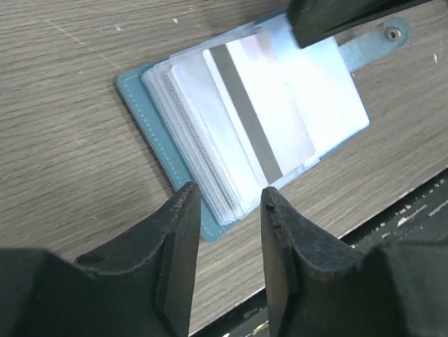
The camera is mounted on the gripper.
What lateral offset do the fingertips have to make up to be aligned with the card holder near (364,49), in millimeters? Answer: Roughly 98 millimeters to the right for the card holder near (364,49).
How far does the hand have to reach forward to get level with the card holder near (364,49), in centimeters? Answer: Something like 14.6 centimeters.
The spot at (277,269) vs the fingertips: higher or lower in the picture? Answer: The spot at (277,269) is lower in the picture.
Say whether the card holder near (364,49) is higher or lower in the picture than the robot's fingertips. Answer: The card holder near (364,49) is higher in the picture.
